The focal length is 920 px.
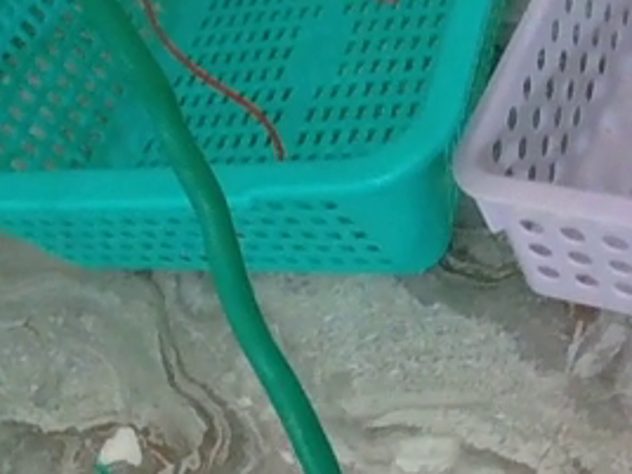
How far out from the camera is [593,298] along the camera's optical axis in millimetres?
332

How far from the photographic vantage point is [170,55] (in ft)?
1.74

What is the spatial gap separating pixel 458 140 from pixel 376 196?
0.109 feet

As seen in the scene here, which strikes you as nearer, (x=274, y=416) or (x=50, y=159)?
(x=274, y=416)

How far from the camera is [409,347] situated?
0.36 m

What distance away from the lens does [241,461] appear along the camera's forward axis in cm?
36.1

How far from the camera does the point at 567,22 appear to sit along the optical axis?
0.35 metres

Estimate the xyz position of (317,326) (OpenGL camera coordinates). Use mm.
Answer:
(1, -38, -387)

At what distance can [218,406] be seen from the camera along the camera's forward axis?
0.38 meters

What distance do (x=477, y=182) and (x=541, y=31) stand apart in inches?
2.87

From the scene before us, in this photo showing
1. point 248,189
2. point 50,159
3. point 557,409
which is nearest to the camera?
point 248,189

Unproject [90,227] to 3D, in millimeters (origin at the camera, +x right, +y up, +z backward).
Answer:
(-93, 3, -395)

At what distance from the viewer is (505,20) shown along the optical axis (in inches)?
17.83

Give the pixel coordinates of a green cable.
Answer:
(262, 338)

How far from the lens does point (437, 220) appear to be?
0.35 metres

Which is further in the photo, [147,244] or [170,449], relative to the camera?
[147,244]

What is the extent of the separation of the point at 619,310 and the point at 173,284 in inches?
8.05

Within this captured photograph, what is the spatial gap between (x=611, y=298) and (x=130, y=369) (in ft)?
0.69
